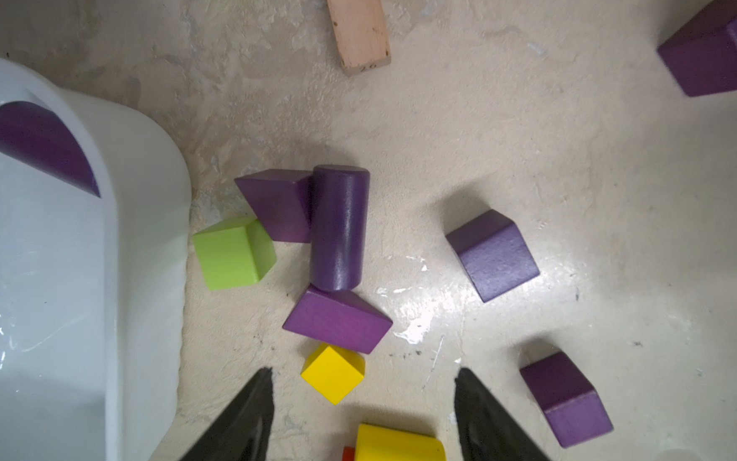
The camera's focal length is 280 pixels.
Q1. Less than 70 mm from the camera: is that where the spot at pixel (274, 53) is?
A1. no

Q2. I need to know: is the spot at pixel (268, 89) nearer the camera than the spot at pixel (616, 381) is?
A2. yes

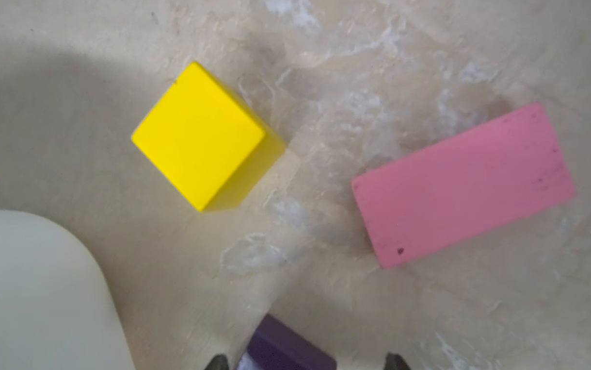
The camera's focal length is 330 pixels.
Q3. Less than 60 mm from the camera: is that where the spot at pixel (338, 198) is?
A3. no

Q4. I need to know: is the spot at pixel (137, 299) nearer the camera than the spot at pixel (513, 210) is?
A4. no

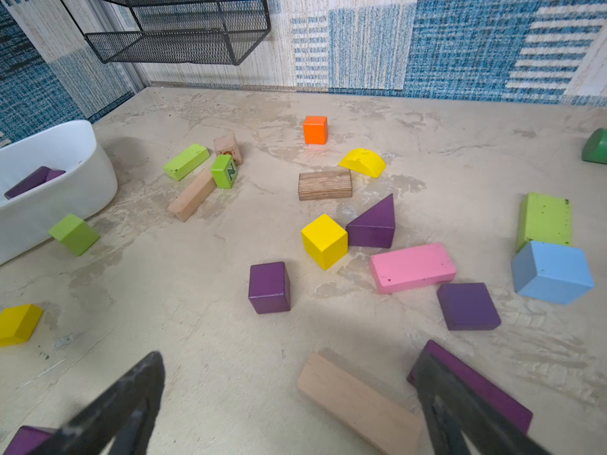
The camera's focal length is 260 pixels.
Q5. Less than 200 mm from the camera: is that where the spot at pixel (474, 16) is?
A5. no

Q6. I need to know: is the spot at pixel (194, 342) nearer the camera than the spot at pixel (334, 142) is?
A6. yes

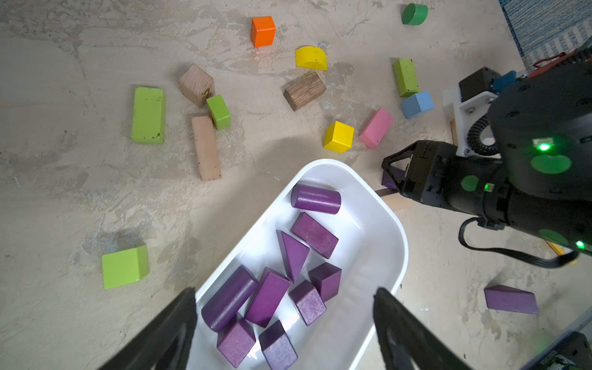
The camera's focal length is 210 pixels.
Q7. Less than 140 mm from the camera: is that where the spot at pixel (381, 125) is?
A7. no

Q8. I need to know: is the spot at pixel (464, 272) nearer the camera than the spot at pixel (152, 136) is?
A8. no

